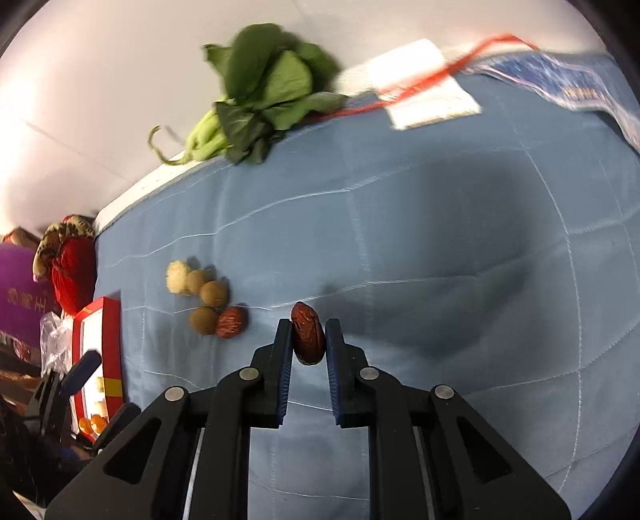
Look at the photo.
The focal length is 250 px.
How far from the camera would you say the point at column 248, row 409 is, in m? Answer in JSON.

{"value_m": 0.07}

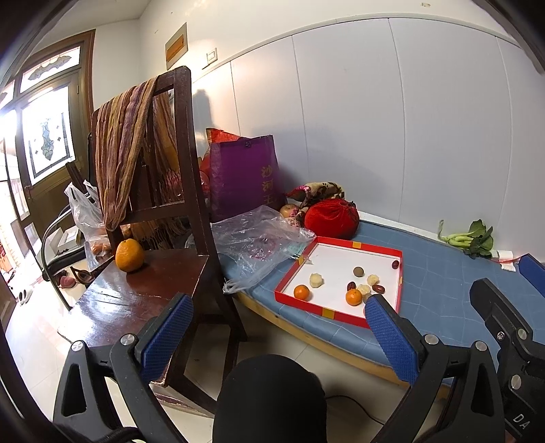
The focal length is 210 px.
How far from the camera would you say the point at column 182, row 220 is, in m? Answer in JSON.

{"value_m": 0.70}

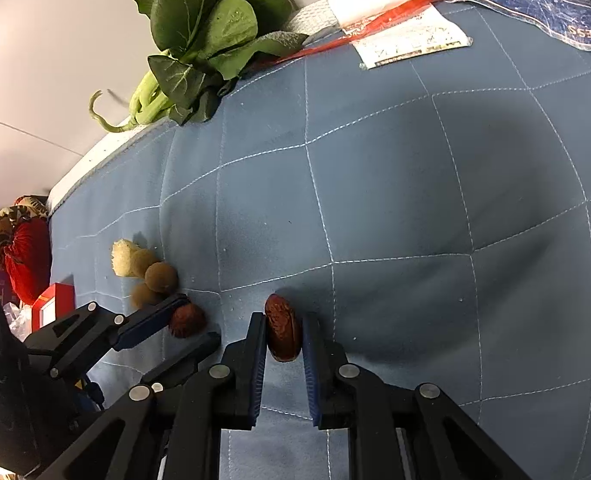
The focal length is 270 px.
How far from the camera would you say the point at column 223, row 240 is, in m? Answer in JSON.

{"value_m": 0.14}

